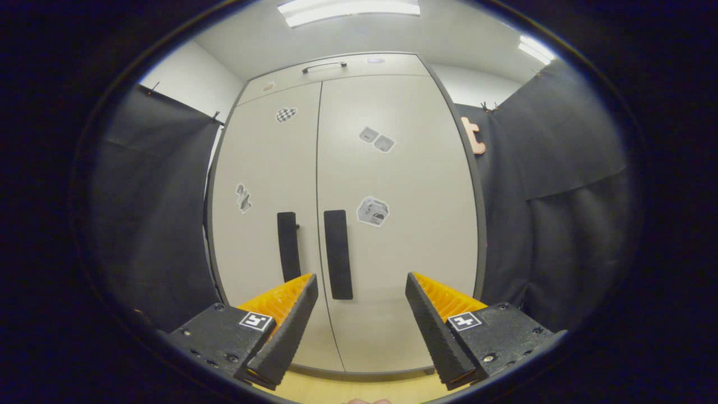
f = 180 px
which farther pixel (340,332) vs pixel (492,251): pixel (492,251)
depth of pixel (392,303): 0.25 m
Euclidean pixel (340,332)–pixel (492,251): 0.85 m
distance camera to pixel (262,165): 0.30 m
pixel (430,113) depth: 0.28 m
